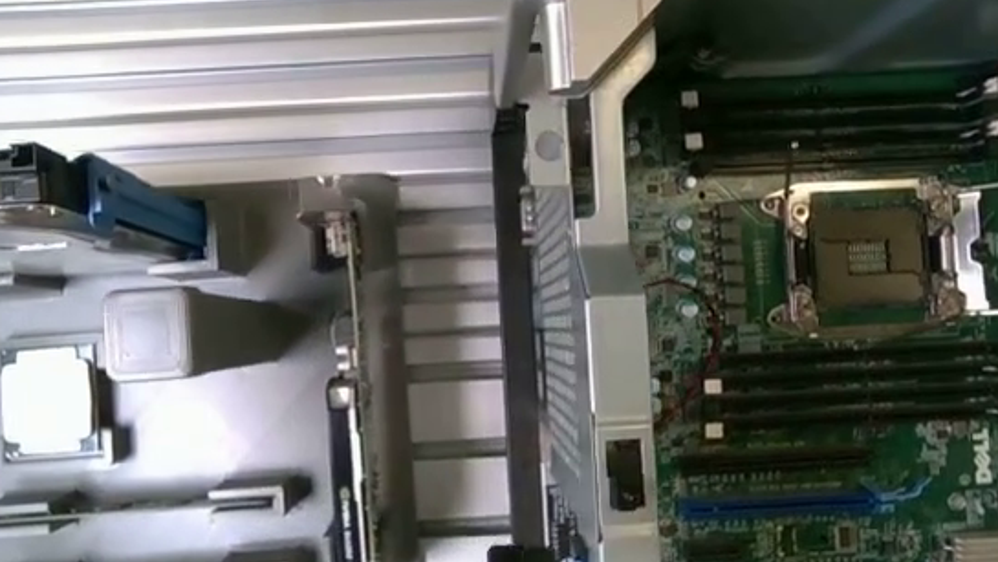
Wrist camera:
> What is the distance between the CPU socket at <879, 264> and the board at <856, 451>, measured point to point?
about 92 mm
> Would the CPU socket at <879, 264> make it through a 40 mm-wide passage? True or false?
false
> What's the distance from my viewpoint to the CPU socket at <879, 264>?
about 352 mm
